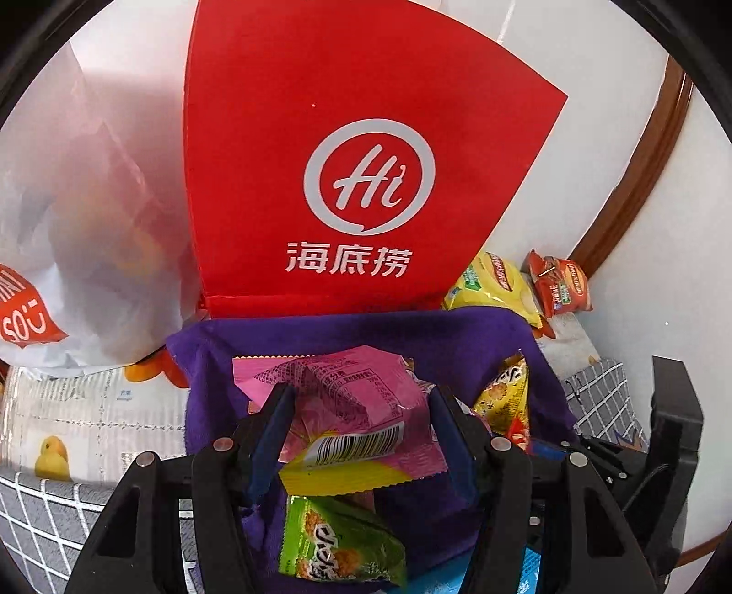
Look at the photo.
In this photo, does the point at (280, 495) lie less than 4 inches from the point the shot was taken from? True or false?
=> False.
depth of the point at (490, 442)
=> Its depth is about 2.8 inches.
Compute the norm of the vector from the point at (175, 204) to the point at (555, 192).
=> roughly 19.9 inches
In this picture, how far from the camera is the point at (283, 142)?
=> It's 4.9 inches away.
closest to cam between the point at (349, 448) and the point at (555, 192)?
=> The point at (349, 448) sits closer.
